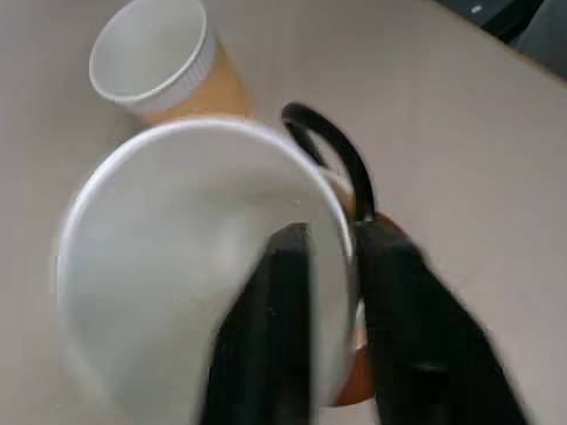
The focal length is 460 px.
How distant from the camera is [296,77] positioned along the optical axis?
30.4 centimetres

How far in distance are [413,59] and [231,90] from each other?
11.3cm

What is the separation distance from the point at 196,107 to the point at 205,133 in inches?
6.16

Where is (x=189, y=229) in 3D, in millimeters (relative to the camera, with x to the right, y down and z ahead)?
(-30, 5, 145)

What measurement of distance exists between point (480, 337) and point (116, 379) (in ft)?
0.255

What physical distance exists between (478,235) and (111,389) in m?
0.192

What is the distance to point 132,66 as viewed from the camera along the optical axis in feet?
0.858

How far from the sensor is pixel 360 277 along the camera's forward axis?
0.081 meters

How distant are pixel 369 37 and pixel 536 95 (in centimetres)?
10.7

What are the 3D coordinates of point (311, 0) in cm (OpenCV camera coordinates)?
(2.0, -15.1, 32.2)

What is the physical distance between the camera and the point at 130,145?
0.105 m

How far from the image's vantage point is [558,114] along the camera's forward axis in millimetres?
240

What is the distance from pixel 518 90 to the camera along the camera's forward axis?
251 millimetres

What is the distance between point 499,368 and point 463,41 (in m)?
0.255

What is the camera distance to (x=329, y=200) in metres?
0.094

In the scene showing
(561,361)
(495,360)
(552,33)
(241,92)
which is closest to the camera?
(495,360)

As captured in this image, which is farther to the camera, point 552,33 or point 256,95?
point 552,33

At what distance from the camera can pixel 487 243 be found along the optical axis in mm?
230

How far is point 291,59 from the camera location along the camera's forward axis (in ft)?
1.015

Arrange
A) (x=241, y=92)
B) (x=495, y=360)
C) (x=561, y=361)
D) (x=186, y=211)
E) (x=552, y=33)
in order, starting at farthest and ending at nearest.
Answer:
1. (x=552, y=33)
2. (x=241, y=92)
3. (x=561, y=361)
4. (x=186, y=211)
5. (x=495, y=360)

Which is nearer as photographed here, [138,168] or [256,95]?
[138,168]

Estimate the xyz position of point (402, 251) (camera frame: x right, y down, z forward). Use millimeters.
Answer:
(20, 7, 79)

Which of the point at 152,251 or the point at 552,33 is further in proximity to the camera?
the point at 552,33
